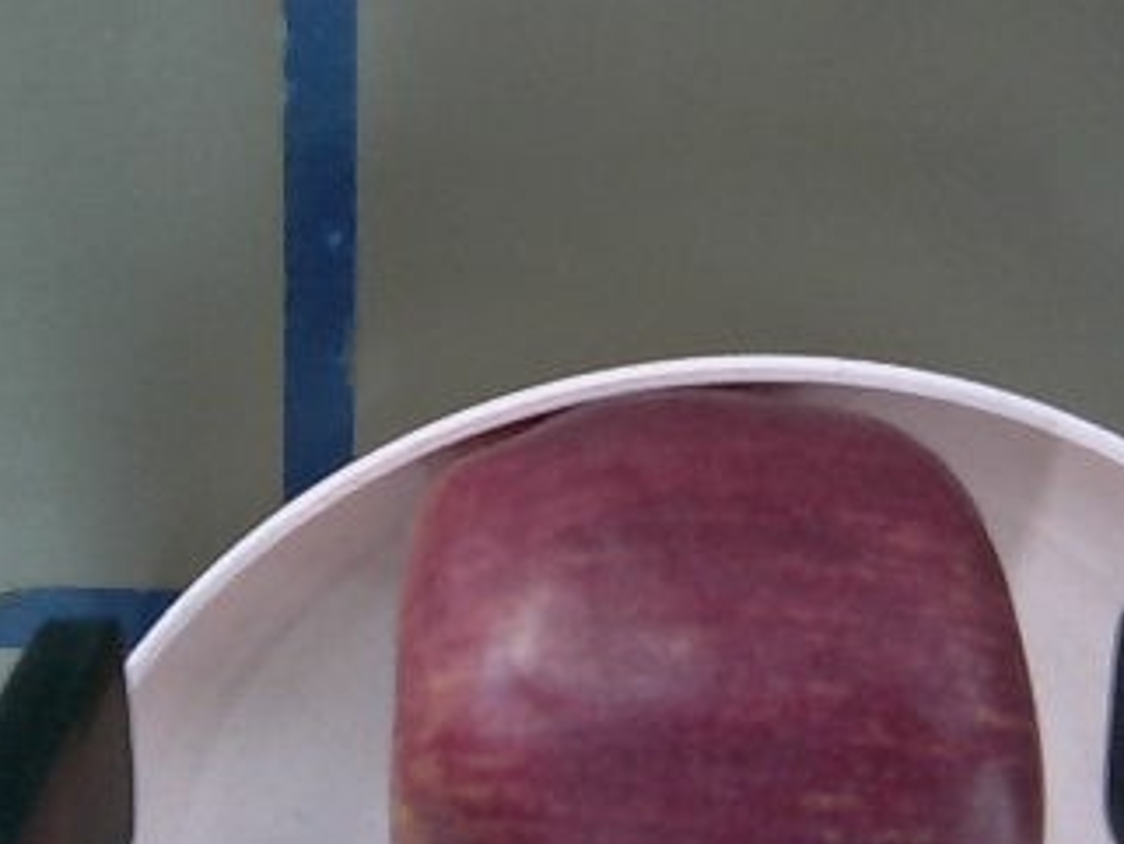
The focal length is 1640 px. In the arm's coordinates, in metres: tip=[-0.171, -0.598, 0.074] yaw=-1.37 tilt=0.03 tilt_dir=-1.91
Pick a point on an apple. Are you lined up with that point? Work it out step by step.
Apple: at (723, 789)
Where the gripper would land: (615, 664)
Error right in the picture ≈ 0.009 m
Error up in the picture ≈ -0.010 m
Picture right, in the arm's axes = (cos(yaw), sin(yaw)) = (cos(-1.37), sin(-1.37)) = (0.199, -0.980)
Picture up, in the arm's axes = (-sin(yaw), cos(yaw)) = (0.980, 0.199)
Move = error right · picture right + error up · picture up = 0.009 · (0.199, -0.980) + (-0.010) · (0.980, 0.199) = (-0.008, -0.011) m
Target = tip + move = (-0.171, -0.598) + (-0.008, -0.011) = (-0.179, -0.609) m
Length of the move = √((-0.008)² + (-0.011)²) = 0.014 m
Lined up (within 0.02 m)? 0.014 < 0.02, so yes
